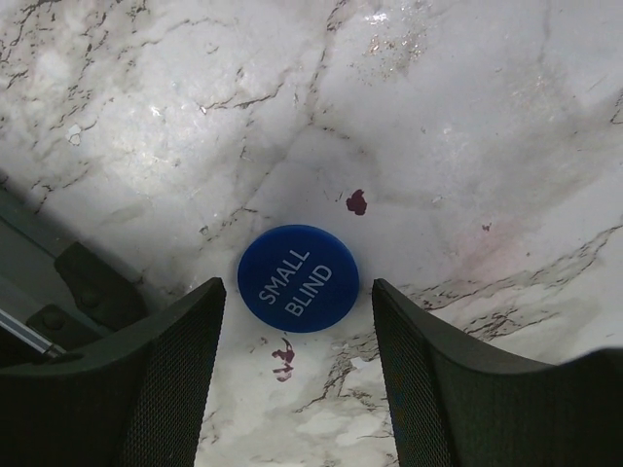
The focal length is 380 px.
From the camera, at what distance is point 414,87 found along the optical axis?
0.411 ft

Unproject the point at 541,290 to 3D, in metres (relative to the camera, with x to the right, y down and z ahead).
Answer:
(0.092, 0.021, 0.153)

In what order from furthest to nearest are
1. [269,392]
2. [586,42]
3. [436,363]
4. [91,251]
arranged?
[269,392] > [91,251] > [586,42] > [436,363]

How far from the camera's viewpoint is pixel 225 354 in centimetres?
17.6

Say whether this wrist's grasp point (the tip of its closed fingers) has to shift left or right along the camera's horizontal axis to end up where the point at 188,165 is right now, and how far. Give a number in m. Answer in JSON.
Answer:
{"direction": "left", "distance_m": 0.040}

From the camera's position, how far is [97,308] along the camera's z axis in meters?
0.132

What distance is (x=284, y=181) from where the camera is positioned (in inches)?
5.54

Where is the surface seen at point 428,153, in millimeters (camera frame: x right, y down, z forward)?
(40, -30, 134)

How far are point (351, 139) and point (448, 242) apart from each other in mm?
55

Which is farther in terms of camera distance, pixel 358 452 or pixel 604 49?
pixel 358 452

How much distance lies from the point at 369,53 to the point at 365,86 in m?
0.010

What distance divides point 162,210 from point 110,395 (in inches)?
3.74

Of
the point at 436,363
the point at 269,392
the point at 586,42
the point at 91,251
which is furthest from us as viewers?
the point at 269,392

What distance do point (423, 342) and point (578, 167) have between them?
0.097 m

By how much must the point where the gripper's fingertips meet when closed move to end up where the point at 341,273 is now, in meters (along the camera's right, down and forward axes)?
(0.017, -0.005, 0.003)

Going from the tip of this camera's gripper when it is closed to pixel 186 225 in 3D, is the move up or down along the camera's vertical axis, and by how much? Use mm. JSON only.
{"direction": "up", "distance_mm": 24}

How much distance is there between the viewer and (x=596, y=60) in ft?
0.391

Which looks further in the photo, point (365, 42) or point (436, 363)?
point (365, 42)

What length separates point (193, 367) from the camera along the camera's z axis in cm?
10.8

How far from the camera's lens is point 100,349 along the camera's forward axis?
0.259ft

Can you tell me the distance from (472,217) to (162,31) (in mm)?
125

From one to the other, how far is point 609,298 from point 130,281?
199 mm

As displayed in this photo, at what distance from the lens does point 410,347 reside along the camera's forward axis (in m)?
0.089

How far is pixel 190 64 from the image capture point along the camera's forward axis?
12.6cm

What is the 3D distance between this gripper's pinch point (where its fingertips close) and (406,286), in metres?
0.045

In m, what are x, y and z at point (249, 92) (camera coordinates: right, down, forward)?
(-0.022, -0.049, 0.129)

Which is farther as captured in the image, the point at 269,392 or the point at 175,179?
the point at 269,392
